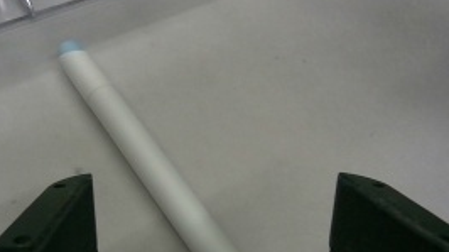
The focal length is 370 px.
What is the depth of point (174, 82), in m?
0.164
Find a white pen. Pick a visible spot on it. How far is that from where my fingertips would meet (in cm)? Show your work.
Where the fingertips would meet: pixel (216, 195), depth ≈ 11.4 cm
White pen: pixel (179, 205), depth ≈ 12.6 cm
Forward = object depth - fingertip depth = 12.6 - 11.4 = 1.2 cm
Right of the fingertips ≈ -1.2 cm
Down from the fingertips ≈ 0.4 cm
Total distance = √(forward² + right² + down²) = √(1.2² + (-1.2)² + 0.4²) = 1.7 cm
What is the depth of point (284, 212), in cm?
14.3
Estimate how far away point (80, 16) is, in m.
0.173
